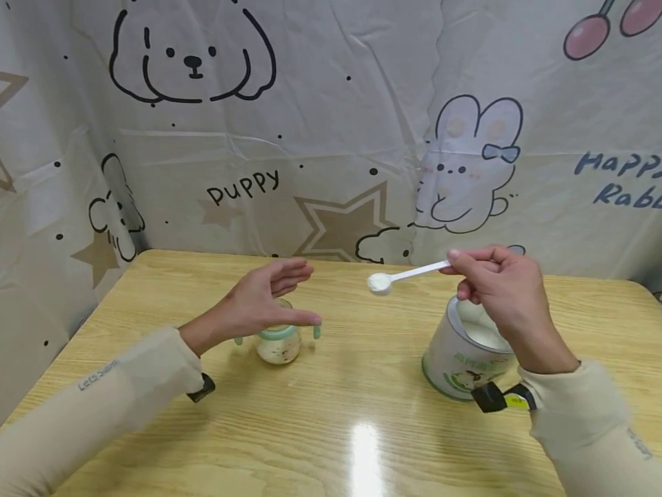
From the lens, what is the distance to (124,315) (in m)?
0.559

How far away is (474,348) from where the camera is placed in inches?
15.60

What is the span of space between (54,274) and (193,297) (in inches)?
8.20

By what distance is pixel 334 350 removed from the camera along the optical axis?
1.744 feet

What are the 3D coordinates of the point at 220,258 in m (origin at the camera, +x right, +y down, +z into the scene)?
(-0.230, 0.023, 0.694)

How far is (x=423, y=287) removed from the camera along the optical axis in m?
0.647

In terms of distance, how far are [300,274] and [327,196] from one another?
8.65 inches

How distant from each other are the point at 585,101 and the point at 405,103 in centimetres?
24.5

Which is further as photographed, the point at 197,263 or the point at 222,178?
the point at 197,263

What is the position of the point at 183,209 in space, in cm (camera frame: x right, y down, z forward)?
(-28.5, -8.4, 64.4)

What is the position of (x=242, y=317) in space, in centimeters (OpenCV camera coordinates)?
(-9.1, 7.9, 34.5)

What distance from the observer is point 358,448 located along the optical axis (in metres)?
0.417

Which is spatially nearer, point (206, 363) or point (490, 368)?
point (490, 368)

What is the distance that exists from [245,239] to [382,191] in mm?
290

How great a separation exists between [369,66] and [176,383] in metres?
0.488

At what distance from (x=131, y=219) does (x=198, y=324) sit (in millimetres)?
466

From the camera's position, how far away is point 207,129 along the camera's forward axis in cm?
53.7

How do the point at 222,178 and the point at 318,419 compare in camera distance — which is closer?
the point at 318,419

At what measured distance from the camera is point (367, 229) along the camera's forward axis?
0.642 metres

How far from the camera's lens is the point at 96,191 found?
0.563 m

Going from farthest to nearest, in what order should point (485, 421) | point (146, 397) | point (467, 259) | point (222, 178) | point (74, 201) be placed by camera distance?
point (222, 178) → point (74, 201) → point (485, 421) → point (467, 259) → point (146, 397)

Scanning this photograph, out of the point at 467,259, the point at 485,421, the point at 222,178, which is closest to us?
the point at 467,259

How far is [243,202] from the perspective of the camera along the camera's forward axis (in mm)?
622
